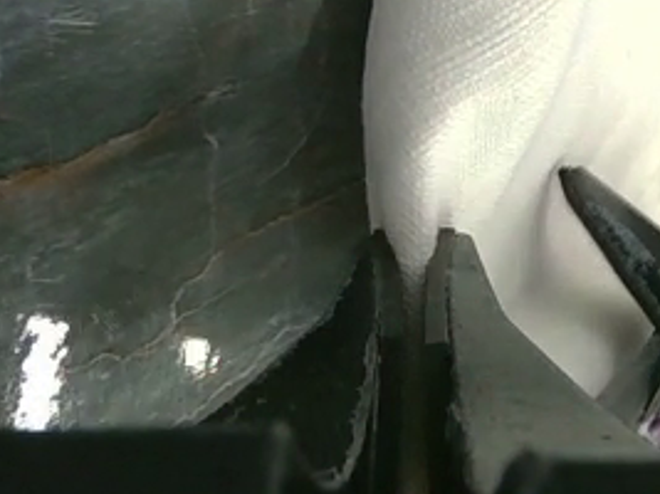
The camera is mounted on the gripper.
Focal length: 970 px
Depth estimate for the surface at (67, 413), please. approximately 152 millimeters
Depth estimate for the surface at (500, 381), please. approximately 88 millimeters
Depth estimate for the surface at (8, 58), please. approximately 106 millimeters
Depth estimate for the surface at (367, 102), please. approximately 147 millimeters
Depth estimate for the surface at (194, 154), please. approximately 139 millimeters
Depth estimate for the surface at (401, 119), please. approximately 142 millimeters
